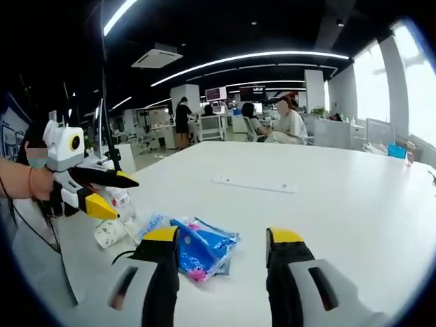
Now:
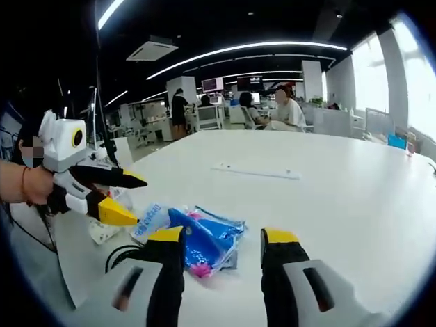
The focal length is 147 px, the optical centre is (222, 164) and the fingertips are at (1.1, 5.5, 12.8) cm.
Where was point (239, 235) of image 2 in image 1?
[232, 245]
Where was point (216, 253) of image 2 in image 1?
[211, 260]
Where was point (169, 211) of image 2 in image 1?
[170, 222]
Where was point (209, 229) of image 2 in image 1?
[206, 239]
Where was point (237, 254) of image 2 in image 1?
[229, 262]
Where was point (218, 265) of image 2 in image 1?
[212, 271]
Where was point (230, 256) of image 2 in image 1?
[223, 263]
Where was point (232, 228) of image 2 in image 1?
[227, 239]
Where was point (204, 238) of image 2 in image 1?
[201, 248]
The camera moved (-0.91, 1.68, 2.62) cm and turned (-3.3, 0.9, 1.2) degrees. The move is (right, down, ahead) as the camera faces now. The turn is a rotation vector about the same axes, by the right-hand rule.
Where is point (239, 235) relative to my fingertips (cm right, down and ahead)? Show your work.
Same point in image 1: (232, 245)
Lens distortion: too large to triangulate
Depth: about 20.0 cm
Right of the camera: about 2.6 cm
Down from the camera: about 10.5 cm
From the fingertips = (right, down, depth) - fingertips = (2.6, 10.5, 20.0) - (1.1, 5.5, 12.8) = (1.5, 5.0, 7.2) cm
Would the fingertips close on that exact spot? no
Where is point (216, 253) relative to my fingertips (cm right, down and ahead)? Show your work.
Same point in image 1: (211, 260)
Lens distortion: too large to triangulate
Depth: about 17.4 cm
Right of the camera: about -0.7 cm
Down from the camera: about 12.1 cm
From the fingertips = (right, down, depth) - fingertips = (-0.7, 12.1, 17.4) - (1.1, 5.5, 12.8) = (-1.8, 6.6, 4.6) cm
Would the fingertips close on that exact spot? no
